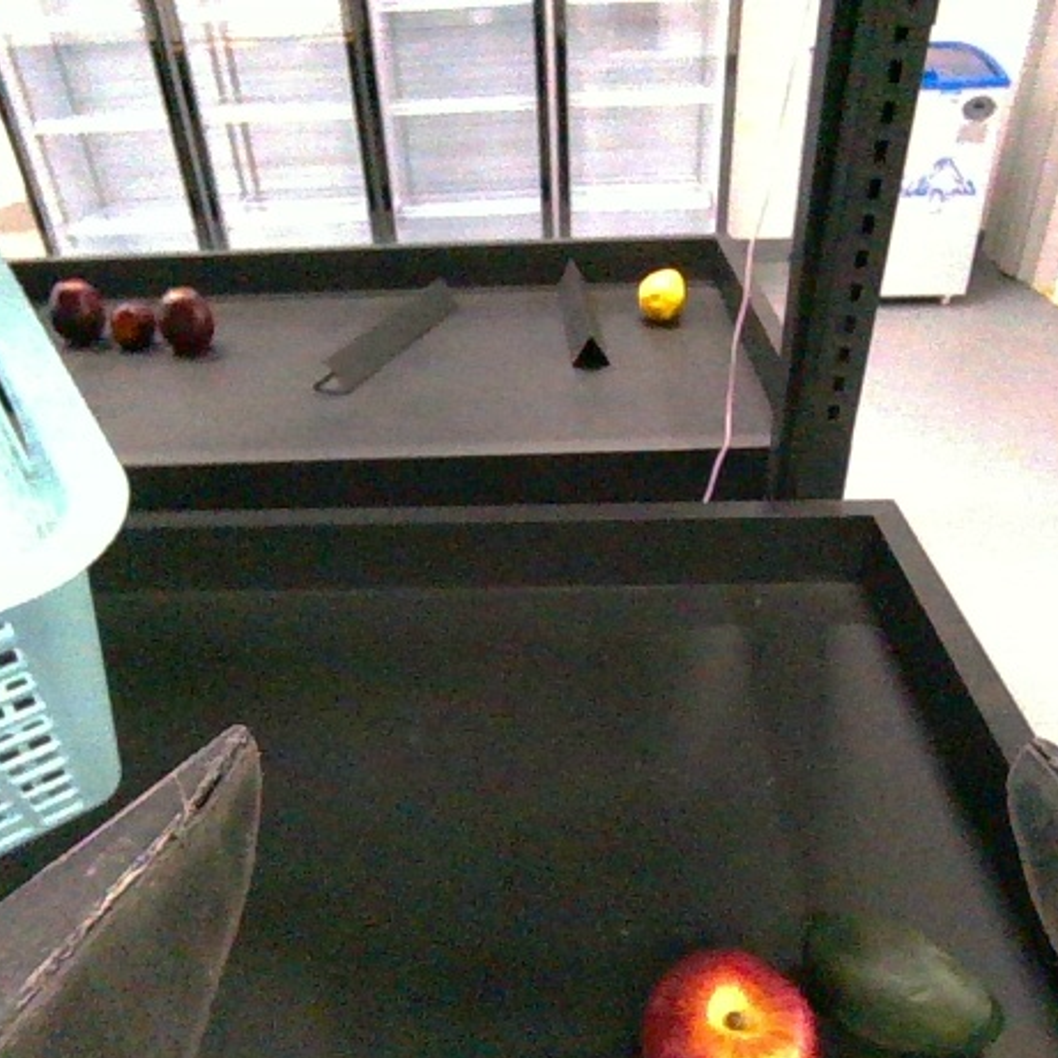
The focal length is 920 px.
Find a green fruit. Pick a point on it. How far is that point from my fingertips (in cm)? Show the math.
Where the fingertips would meet: pixel (631, 768), depth ≈ 10.0 cm
Green fruit: pixel (877, 976), depth ≈ 45.0 cm
Ahead = object depth - fingertip depth = 45.0 - 10.0 = 35.0 cm
Right of the fingertips ≈ 14.9 cm
Down from the fingertips ≈ 18.2 cm
Total distance = √(ahead² + right² + down²) = √(35.0² + 14.9² + 18.2²) = 42.2 cm
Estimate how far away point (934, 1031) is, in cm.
43.8
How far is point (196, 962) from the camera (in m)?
0.09
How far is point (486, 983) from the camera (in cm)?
50.3
